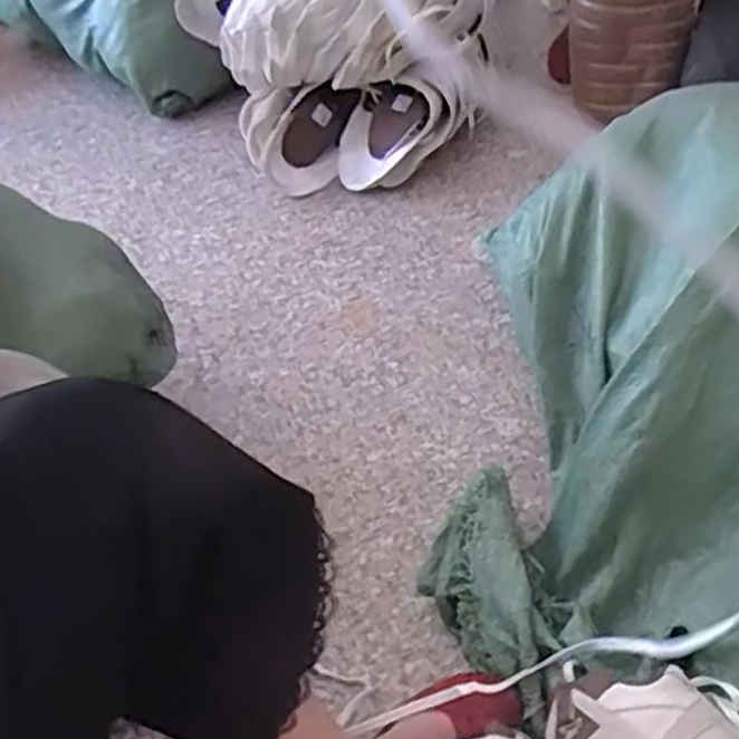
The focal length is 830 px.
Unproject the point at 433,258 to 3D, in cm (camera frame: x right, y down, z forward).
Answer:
(9.1, -15.5, 117.1)

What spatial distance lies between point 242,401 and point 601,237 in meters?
0.482

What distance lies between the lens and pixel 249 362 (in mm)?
1065

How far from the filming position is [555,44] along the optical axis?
1.507 meters

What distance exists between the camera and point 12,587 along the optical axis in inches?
17.79

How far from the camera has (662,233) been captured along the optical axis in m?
0.708

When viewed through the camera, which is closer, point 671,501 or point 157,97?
point 671,501

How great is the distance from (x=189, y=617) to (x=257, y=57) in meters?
0.968

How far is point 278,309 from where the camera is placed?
112.3 cm

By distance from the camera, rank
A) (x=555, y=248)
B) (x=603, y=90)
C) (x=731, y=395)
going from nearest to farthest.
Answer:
(x=731, y=395)
(x=555, y=248)
(x=603, y=90)

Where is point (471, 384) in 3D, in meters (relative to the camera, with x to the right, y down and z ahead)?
(0.125, 0.018, 1.004)

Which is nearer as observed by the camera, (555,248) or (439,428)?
(555,248)

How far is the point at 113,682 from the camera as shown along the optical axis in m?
0.489

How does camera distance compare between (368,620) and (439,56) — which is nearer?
(368,620)

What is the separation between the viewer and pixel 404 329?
42.53 inches

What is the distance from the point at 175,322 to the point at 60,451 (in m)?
0.697

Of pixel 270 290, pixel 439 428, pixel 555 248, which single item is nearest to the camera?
pixel 555 248

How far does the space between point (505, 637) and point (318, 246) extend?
675mm

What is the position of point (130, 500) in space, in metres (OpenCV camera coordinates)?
(-0.135, 0.074, 0.479)

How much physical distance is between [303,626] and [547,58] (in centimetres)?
127.8

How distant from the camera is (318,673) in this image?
0.765 m

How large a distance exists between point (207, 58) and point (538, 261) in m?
0.855

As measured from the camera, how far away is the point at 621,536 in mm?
719
